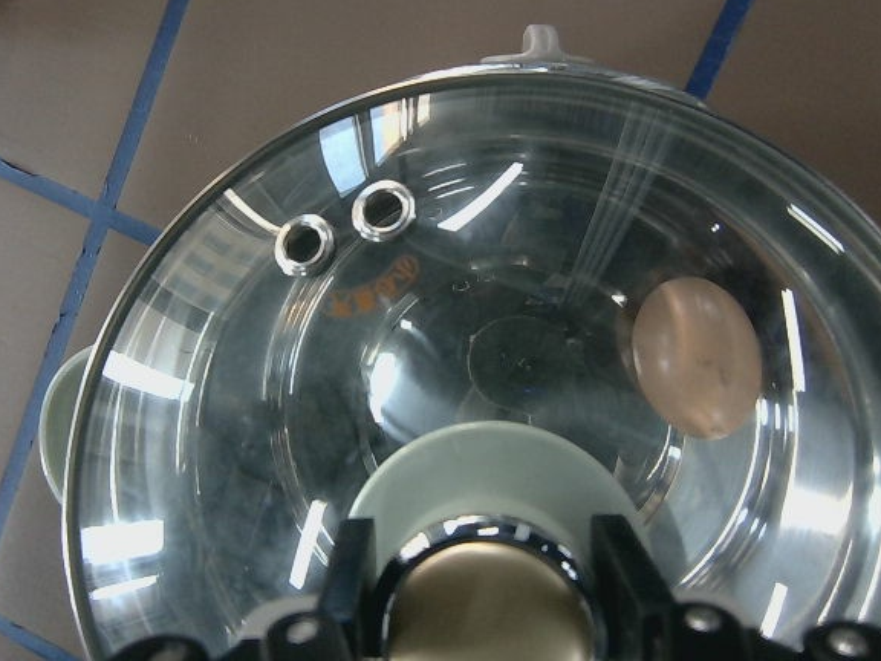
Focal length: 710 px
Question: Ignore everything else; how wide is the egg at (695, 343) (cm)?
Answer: ~4.3 centimeters.

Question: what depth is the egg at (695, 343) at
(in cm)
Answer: ~23.4 centimeters.

